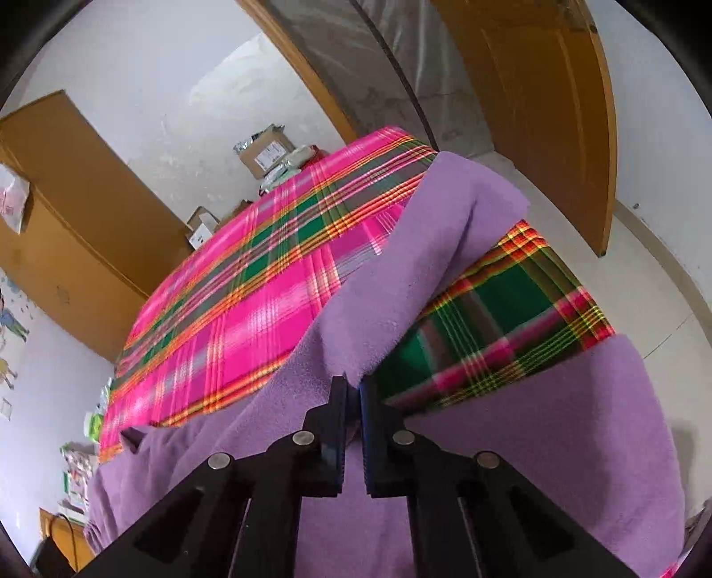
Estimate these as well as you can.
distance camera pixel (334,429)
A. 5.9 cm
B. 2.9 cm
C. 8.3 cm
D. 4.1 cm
C.

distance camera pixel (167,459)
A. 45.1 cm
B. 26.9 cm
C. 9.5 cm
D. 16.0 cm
D.

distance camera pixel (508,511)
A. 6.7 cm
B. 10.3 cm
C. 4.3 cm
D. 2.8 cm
C.

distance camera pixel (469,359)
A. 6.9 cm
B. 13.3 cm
B.

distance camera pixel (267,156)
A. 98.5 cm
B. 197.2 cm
A.

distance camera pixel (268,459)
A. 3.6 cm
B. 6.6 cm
B.

